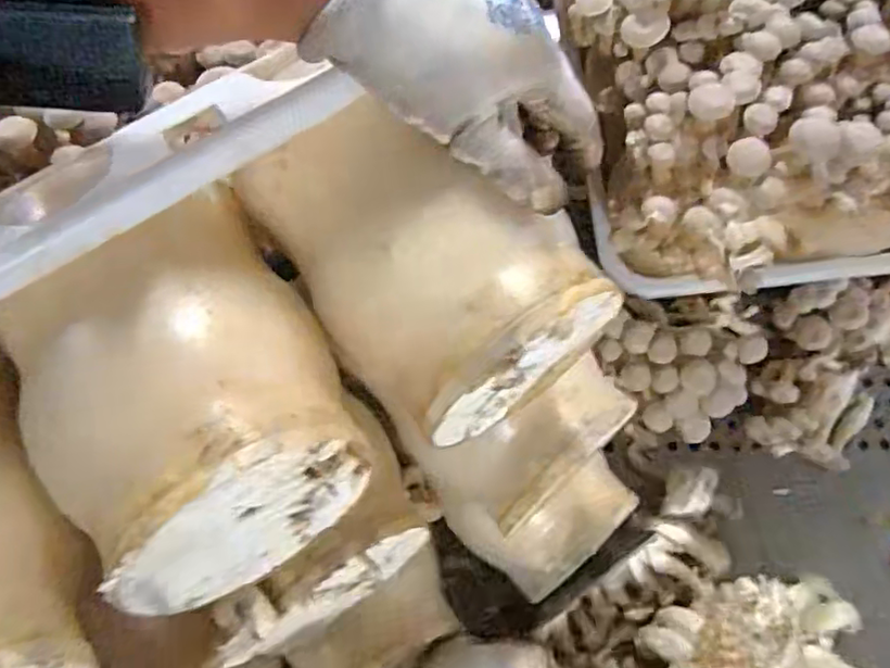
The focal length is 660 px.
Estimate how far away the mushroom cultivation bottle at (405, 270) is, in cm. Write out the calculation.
Edges: (330, 116), (529, 400)
Physical span ~ 17.3 cm
Span in the image = sqrt((529 - 330)**2 + (400 - 116)**2) = 347 px
Distance from the camera = focal length * physical span / span in the image = 660 * 17.3 / 347 = 32.9 cm
